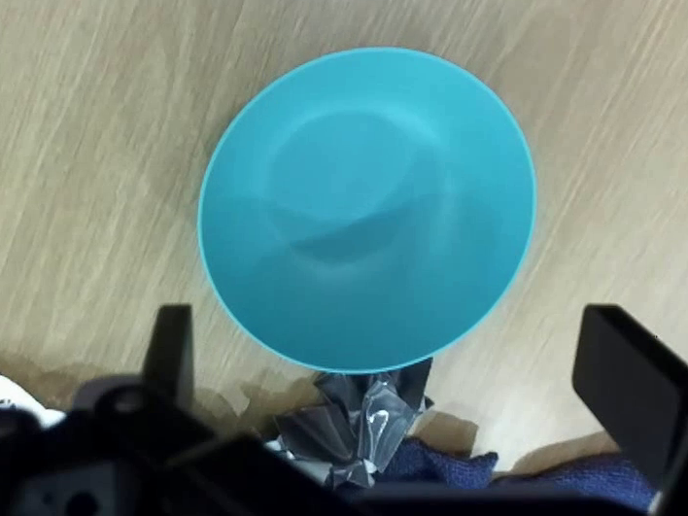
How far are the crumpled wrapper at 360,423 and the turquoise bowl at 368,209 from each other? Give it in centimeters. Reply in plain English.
Going straight from the crumpled wrapper at 360,423 to the turquoise bowl at 368,209 covers 13.6 cm.
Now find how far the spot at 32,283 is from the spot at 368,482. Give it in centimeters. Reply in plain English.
The straight-line distance between the spot at 368,482 and the spot at 32,283 is 24.6 cm.
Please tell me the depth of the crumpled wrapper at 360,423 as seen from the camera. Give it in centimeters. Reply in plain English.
The crumpled wrapper at 360,423 sits 45.9 cm from the camera.
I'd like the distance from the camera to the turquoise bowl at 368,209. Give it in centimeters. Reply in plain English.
From the lens, the turquoise bowl at 368,209 is about 43.9 cm away.
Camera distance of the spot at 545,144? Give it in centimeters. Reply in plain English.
From where the picture was taken, the spot at 545,144 is about 46.5 cm away.
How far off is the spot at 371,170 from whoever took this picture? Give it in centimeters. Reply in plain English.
Relative to the camera, the spot at 371,170 sits at a depth of 43.2 cm.
